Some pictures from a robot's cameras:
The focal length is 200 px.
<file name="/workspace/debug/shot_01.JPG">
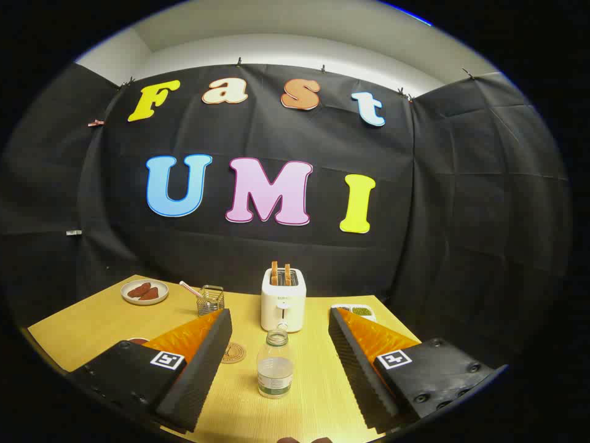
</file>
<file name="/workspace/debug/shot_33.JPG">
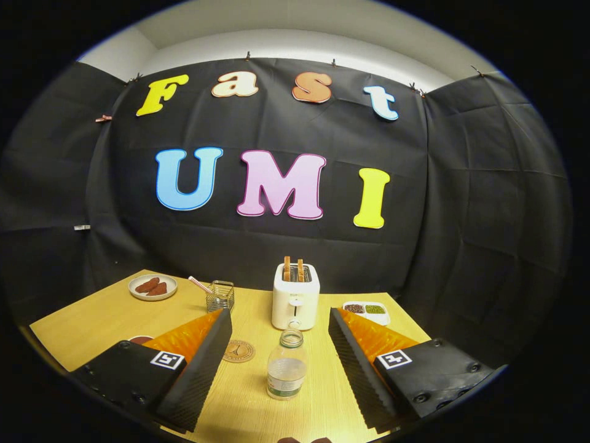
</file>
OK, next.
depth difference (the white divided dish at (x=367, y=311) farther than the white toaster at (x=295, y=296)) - 0.121 m.
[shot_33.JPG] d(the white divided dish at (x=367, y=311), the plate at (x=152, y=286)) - 0.779 m.
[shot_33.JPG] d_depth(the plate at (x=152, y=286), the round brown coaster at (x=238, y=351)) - 0.210 m.
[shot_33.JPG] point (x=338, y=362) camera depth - 0.346 m.
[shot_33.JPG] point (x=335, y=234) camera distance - 0.835 m.
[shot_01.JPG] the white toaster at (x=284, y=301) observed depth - 0.479 m.
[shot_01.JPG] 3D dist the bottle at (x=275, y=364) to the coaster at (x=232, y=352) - 0.243 m.
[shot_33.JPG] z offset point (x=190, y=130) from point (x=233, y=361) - 0.425 m.
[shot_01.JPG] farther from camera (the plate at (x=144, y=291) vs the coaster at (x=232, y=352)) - The plate.
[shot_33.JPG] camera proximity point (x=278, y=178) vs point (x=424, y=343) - Point (x=424, y=343).
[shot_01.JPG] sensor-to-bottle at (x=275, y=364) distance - 0.212 m.
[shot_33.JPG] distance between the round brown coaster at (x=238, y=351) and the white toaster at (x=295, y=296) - 0.212 m.
